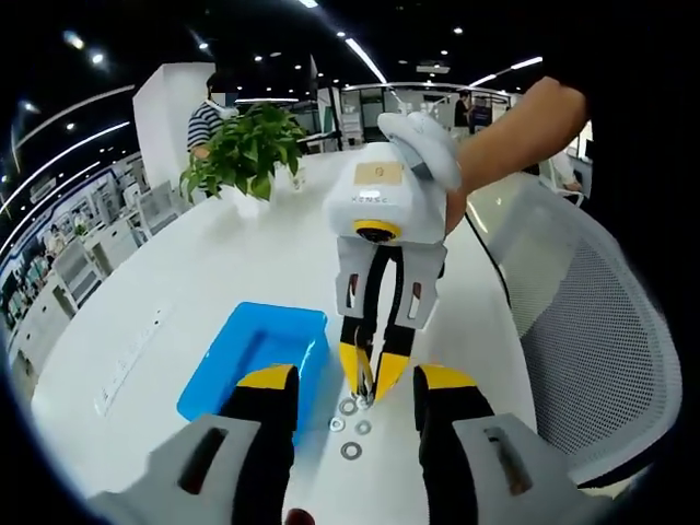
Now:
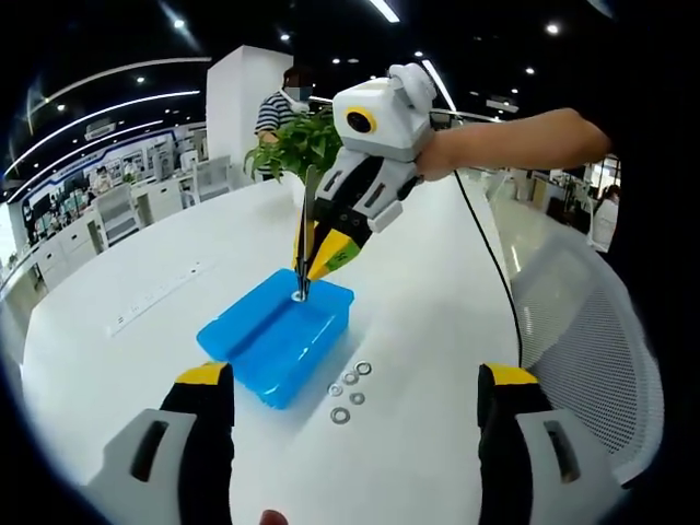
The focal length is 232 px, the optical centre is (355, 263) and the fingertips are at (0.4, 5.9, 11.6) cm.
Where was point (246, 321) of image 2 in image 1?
[221, 372]
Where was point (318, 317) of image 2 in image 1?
[296, 347]
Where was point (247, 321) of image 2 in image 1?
[222, 371]
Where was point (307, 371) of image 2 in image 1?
[303, 409]
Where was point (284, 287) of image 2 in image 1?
[251, 321]
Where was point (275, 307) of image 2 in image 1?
[246, 347]
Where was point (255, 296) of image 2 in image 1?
[224, 340]
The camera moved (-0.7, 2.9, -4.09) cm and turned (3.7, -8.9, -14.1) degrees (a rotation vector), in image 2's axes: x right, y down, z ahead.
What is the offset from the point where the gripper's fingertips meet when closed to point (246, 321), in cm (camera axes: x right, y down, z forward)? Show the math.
Match in image 1: (221, 372)
Lens distortion: too large to triangulate
Estimated depth ≈ 27.3 cm
Right of the camera ≈ -14.2 cm
Down from the camera ≈ 7.5 cm
From the fingertips = (right, down, depth) − fingertips = (-14.2, 7.5, 27.3) − (0.4, 5.9, 11.6) = (-14.6, 1.6, 15.7) cm
If I closed now, would that point be between the fingertips? no
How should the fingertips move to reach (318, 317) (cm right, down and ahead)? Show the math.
Match in image 1: (296, 347)
Lens distortion: too large to triangulate
Estimated depth ≈ 31.4 cm
Right of the camera ≈ -5.1 cm
Down from the camera ≈ 7.5 cm
From the fingertips = (right, down, depth) − fingertips = (-5.1, 7.5, 31.4) − (0.4, 5.9, 11.6) = (-5.5, 1.6, 19.8) cm
If I closed now, would that point be between the fingertips? no
